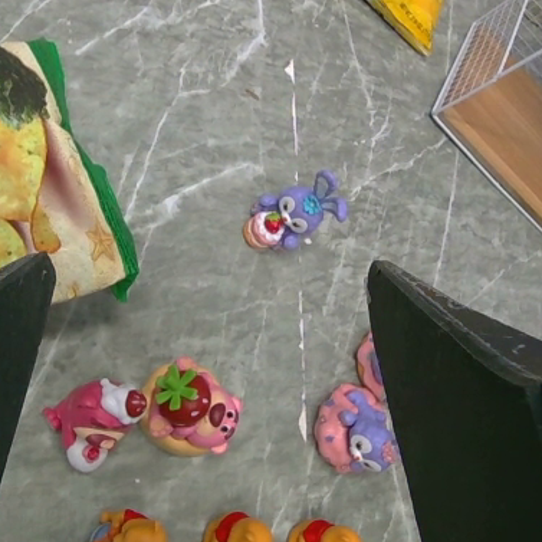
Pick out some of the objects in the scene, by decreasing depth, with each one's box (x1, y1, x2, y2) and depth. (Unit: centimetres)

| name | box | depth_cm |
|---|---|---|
| purple rabbit figurine | [243, 170, 348, 250] | 41.4 |
| purple rabbit figurine | [338, 391, 397, 472] | 37.1 |
| pink strawberry bear figurine | [142, 357, 243, 456] | 31.5 |
| pink strawberry bear figurine | [43, 378, 148, 473] | 28.8 |

